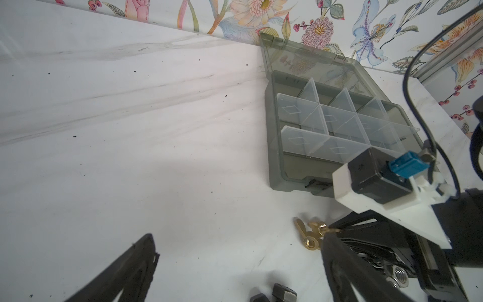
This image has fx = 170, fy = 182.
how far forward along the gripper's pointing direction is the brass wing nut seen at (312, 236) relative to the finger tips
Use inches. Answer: 3.1in.
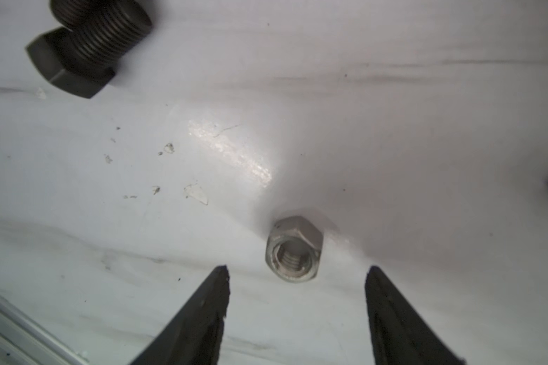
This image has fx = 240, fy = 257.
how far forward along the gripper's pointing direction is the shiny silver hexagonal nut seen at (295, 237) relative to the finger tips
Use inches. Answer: 0.4in.
